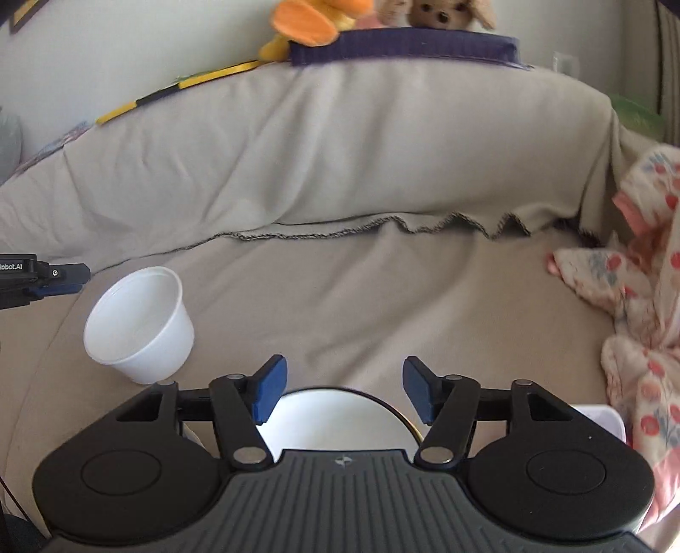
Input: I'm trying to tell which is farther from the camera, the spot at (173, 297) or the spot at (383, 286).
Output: spot at (383, 286)
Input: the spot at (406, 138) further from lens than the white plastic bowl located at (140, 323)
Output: yes
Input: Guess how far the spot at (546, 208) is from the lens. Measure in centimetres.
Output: 44
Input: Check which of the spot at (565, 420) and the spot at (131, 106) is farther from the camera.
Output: spot at (131, 106)
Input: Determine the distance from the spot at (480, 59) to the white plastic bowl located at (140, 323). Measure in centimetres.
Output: 62
